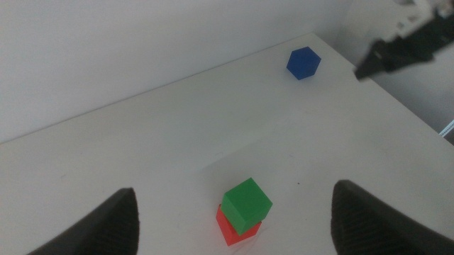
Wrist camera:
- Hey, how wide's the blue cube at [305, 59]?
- roughly 3 in
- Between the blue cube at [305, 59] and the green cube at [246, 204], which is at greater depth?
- the blue cube
